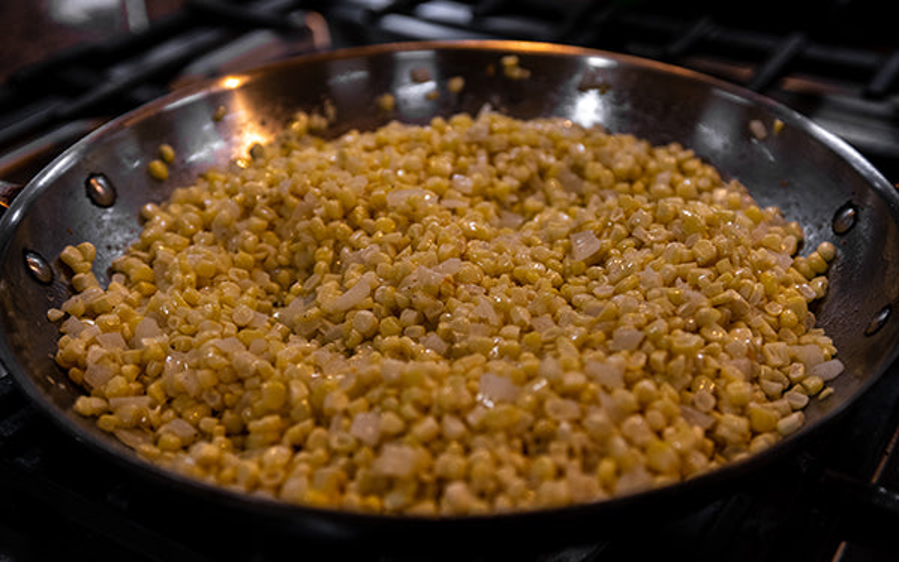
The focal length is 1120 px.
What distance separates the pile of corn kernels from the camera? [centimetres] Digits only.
38.2
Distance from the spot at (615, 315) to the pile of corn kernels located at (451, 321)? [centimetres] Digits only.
5.5
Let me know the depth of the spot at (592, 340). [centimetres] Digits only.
36.7
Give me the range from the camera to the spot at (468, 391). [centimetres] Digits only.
34.0
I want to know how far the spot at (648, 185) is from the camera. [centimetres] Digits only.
47.3
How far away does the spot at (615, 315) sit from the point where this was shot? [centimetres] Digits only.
37.3
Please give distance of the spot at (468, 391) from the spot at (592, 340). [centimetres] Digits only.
5.1
